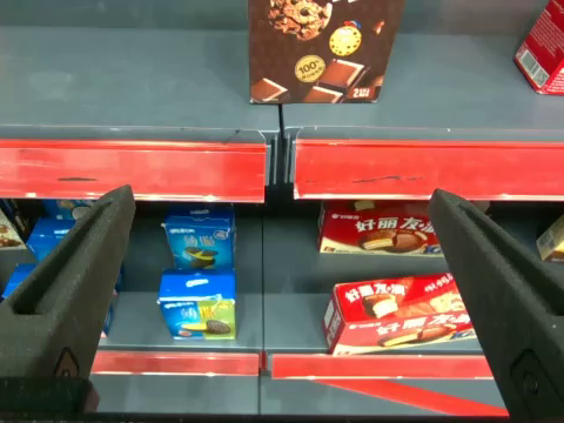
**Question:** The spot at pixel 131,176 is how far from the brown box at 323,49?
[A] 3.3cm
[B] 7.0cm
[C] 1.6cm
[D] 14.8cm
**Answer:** D

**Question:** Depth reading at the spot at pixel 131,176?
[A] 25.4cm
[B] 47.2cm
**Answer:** A

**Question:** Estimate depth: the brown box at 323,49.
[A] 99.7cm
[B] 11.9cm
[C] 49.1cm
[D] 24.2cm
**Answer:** D

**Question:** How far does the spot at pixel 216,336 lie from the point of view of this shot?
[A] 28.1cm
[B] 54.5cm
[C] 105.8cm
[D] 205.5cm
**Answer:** B

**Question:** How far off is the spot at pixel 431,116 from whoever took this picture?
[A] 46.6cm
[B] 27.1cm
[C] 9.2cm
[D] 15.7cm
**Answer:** B

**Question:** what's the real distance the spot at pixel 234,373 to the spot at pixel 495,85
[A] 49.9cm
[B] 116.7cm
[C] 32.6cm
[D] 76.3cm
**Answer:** A

